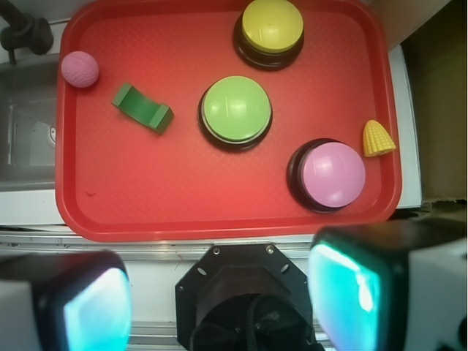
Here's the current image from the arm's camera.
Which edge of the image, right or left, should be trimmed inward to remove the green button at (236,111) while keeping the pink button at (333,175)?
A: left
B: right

A

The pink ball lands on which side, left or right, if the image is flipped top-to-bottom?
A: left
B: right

A

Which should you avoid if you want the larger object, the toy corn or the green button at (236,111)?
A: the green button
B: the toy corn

B

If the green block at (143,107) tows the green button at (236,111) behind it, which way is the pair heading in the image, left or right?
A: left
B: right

A

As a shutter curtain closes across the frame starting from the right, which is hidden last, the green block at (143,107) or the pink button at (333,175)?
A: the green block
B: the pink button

A

